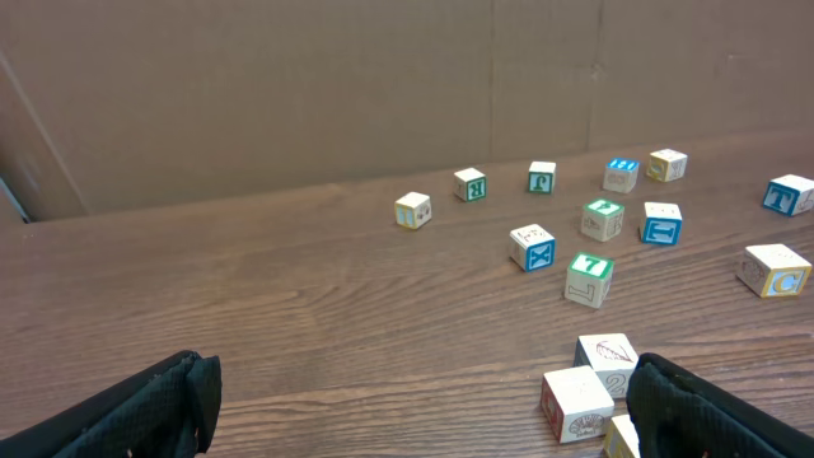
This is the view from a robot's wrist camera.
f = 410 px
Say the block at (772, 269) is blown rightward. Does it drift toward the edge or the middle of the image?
the edge
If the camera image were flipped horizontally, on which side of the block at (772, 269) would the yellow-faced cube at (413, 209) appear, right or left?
right
